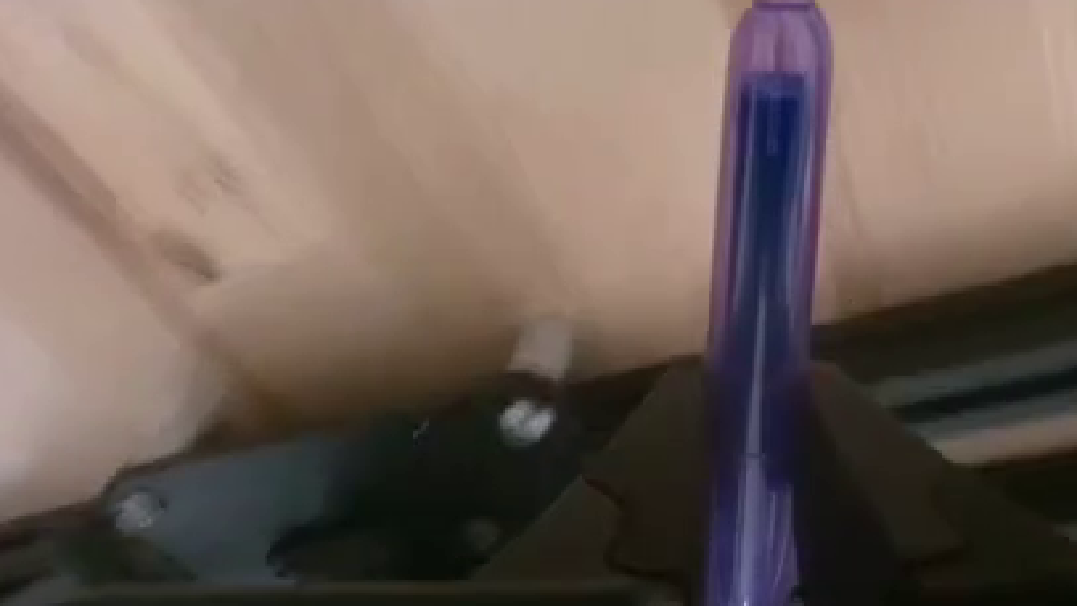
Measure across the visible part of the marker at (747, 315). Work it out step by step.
Physical size ≈ 1.0 cm
Opposite edges: (712, 313), (810, 320)
Apparent size = √((810 − 712)² + (320 − 313)²) = 98 px
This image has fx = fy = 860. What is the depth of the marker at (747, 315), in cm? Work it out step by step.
Distance from the camera = focal length × physical size ÷ apparent size = 860 × 1.0 ÷ 98 = 8.8 cm
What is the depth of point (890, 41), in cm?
14.3
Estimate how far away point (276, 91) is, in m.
0.160
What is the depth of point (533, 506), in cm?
18.2
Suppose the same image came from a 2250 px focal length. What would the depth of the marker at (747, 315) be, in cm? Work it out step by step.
Distance from the camera = focal length × physical size ÷ apparent size = 2250 × 1.0 ÷ 98 = 23.0 cm
